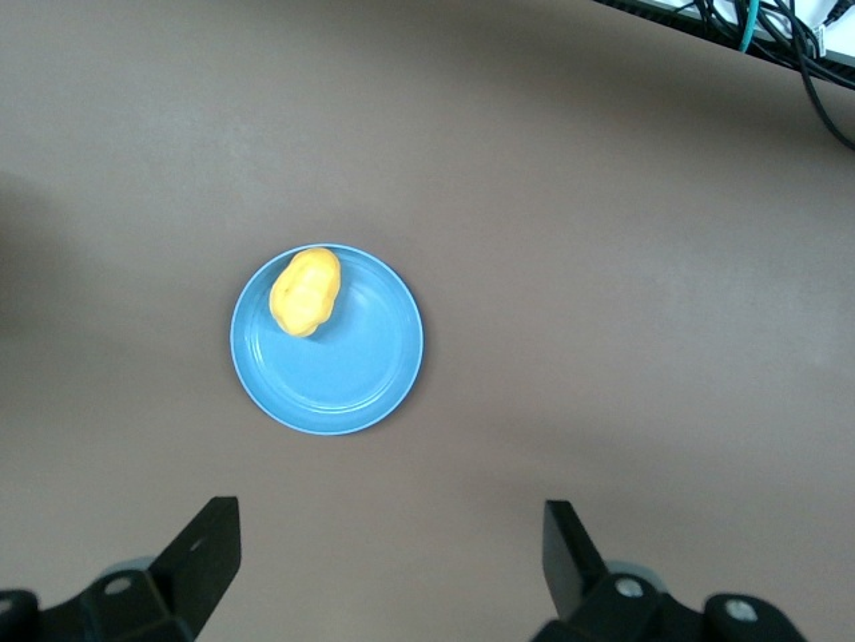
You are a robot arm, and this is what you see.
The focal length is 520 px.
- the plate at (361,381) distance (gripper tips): 38.8cm
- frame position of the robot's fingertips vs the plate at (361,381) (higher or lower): lower
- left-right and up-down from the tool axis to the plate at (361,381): 5.9cm left, then 4.6cm down
